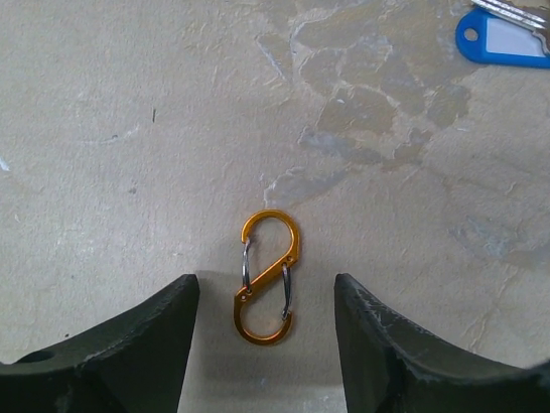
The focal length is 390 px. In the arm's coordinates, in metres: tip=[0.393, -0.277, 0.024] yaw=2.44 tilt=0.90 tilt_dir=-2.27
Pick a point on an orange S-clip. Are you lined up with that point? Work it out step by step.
Orange S-clip: pixel (267, 276)
Going straight down, the gripper lands at: (265, 281)
Error right in the picture ≈ 0.000 m
Error up in the picture ≈ 0.001 m
Picture right, in the arm's axes = (cos(yaw), sin(yaw)) = (cos(2.44), sin(2.44)) = (-0.764, 0.645)
Picture up, in the arm's axes = (-sin(yaw), cos(yaw)) = (-0.645, -0.764)
Move = error right · picture right + error up · picture up = 0.000 · (-0.764, 0.645) + 0.001 · (-0.645, -0.764) = (-0.001, -0.001) m
Goal = tip + move = (0.393, -0.277) + (-0.001, -0.001) = (0.392, -0.278) m
Length of the move = √((-0.001)² + (-0.001)²) = 0.001 m
Lined up (within 0.02 m)? 0.001 < 0.02, so yes
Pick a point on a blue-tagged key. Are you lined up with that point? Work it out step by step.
Blue-tagged key: pixel (509, 37)
Going straight down, the gripper lands at: (265, 281)
Error right in the picture ≈ 0.096 m
Error up in the picture ≈ 0.097 m
Picture right, in the arm's axes = (cos(yaw), sin(yaw)) = (cos(2.44), sin(2.44)) = (-0.764, 0.645)
Picture up, in the arm's axes = (-sin(yaw), cos(yaw)) = (-0.645, -0.764)
Move = error right · picture right + error up · picture up = 0.096 · (-0.764, 0.645) + 0.097 · (-0.645, -0.764) = (-0.136, -0.012) m
Goal = tip + move = (0.393, -0.277) + (-0.136, -0.012) = (0.257, -0.289) m
Length of the move = √((-0.136)² + (-0.012)²) = 0.137 m
Lined up (within 0.02 m)? 0.137 ≥ 0.02, so no
